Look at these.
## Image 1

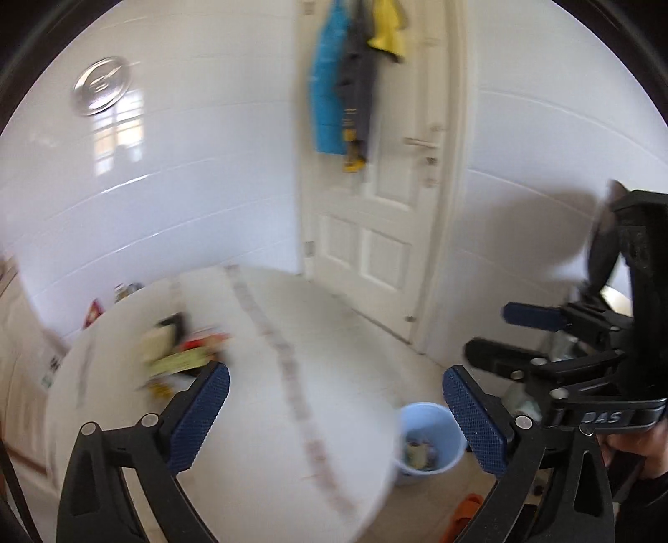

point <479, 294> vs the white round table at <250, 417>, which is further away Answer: point <479, 294>
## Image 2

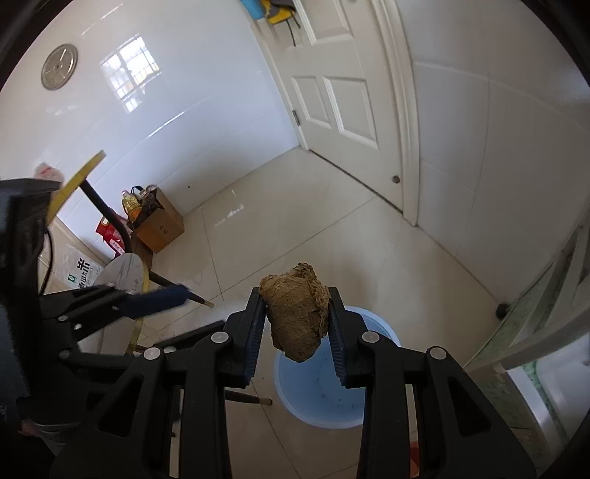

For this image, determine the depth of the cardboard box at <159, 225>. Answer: 113.5 centimetres
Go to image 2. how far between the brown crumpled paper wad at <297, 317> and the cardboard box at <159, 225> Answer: 129.1 centimetres
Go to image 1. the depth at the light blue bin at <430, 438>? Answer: 74.3 centimetres
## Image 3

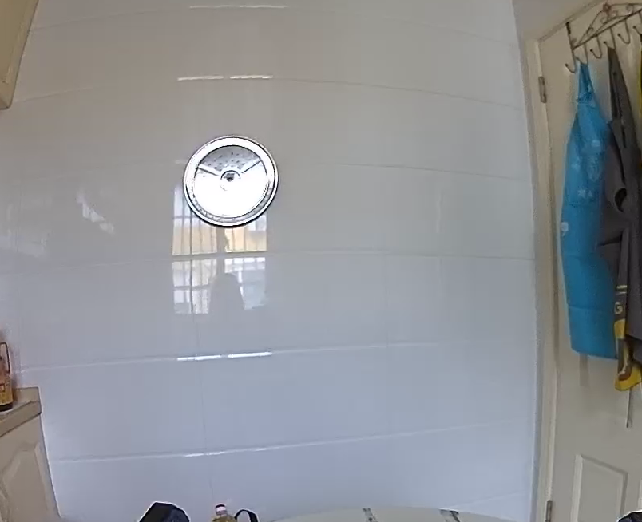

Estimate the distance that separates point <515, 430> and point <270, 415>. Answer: 84.5 centimetres
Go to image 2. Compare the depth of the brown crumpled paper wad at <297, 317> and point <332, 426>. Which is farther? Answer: point <332, 426>
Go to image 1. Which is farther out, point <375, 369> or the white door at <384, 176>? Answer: the white door at <384, 176>
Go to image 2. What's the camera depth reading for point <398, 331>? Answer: 56.5 centimetres
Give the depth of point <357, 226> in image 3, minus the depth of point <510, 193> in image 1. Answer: 89.4 centimetres
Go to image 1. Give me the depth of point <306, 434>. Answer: 20.7 centimetres
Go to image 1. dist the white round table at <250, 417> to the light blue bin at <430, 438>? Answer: 77.1 centimetres
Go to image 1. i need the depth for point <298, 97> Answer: 119.5 centimetres
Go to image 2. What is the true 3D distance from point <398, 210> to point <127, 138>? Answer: 139.8 centimetres
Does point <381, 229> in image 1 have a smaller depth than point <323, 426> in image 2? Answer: no
